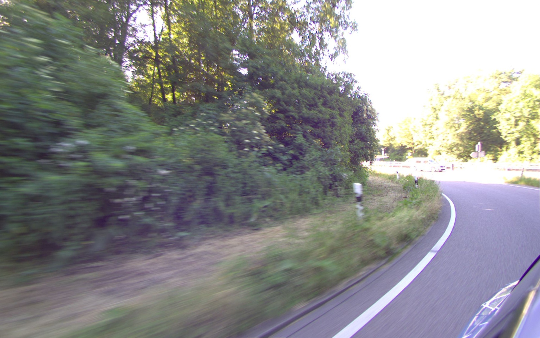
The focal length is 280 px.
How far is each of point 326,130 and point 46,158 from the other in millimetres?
10417

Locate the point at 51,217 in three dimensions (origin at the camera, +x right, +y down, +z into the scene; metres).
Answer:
(-3.40, 0.79, 4.40)

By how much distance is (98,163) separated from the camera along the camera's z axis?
488 centimetres

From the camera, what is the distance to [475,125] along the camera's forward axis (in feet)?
213

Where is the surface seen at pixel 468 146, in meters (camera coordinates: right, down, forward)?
(44.57, -4.06, 61.61)

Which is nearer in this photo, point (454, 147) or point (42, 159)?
point (42, 159)

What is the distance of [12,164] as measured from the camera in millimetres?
4485

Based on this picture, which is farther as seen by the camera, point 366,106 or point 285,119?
point 366,106

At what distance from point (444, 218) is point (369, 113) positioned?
37.8 feet

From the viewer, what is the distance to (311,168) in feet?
35.6

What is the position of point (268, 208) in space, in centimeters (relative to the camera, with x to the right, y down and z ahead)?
(5, 118, 814)

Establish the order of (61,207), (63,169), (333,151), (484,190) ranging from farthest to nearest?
(484,190) > (333,151) > (63,169) > (61,207)

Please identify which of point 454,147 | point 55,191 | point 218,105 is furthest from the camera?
point 454,147

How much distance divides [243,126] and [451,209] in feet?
25.9

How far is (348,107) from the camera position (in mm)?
15159

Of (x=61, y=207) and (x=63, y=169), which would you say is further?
(x=63, y=169)

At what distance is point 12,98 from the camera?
5395mm

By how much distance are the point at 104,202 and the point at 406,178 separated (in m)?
19.6

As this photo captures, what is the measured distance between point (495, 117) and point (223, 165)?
77407 mm

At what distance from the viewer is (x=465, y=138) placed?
62.3 metres

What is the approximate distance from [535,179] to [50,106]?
2457cm

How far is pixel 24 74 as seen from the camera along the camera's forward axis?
579 centimetres

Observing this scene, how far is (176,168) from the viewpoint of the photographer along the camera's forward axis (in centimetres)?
775
